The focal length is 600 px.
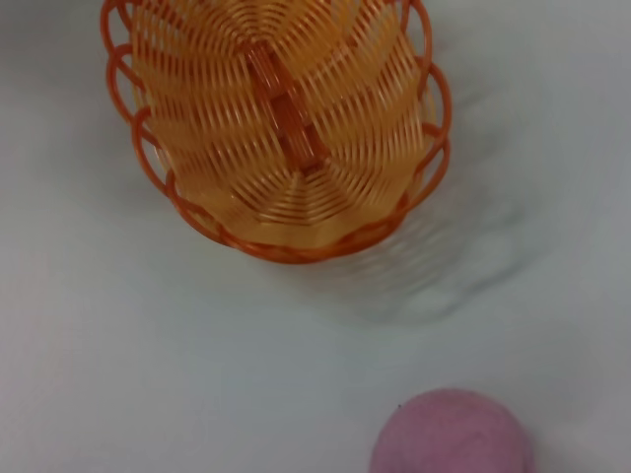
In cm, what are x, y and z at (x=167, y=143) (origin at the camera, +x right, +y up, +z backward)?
(-6.2, 3.8, -24.0)

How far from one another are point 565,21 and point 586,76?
32mm

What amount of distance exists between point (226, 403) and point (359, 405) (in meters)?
0.051

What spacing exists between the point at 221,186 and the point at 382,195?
6.8cm

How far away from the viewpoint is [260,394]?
22.9cm

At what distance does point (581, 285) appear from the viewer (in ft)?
0.764

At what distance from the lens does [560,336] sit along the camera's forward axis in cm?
22.6

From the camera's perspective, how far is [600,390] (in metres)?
0.217

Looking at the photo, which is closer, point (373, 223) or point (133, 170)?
point (373, 223)

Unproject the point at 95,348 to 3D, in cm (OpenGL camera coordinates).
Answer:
(-9.1, -4.5, -24.2)

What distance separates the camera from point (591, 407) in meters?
0.216

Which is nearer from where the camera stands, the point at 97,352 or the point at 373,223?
the point at 373,223

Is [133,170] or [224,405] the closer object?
[224,405]

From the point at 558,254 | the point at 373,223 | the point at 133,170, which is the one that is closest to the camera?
the point at 373,223

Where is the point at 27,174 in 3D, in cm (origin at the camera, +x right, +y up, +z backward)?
(-13.6, 2.9, -27.8)

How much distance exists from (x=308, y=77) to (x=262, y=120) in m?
0.029

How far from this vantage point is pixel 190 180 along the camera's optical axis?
0.238 metres

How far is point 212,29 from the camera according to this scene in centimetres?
28.6

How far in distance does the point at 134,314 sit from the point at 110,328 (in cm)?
1.1

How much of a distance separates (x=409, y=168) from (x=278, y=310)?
7.7cm

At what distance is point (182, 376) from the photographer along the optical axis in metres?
0.234

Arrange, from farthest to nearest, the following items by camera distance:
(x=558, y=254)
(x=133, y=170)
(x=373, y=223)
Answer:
(x=133, y=170)
(x=558, y=254)
(x=373, y=223)

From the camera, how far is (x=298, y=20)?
0.924ft
